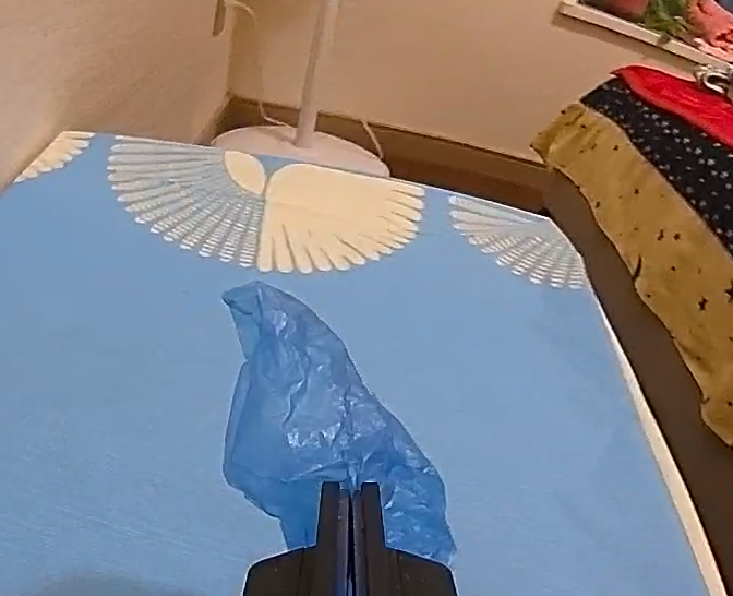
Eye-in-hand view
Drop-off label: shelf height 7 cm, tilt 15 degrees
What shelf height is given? 7 cm
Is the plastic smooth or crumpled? The plastic is crumpled.
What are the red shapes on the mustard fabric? They're dark stars, not red.
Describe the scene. A gripper points down at a crumpled, translucent blue plastic bag on a light blue surface with cream fan-shaped patterns. Behind it, a white pole on a round base stands near the wall. To the right is fabric in red, black and mustard, some of it dotted with stars.
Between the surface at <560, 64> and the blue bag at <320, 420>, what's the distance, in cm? 164
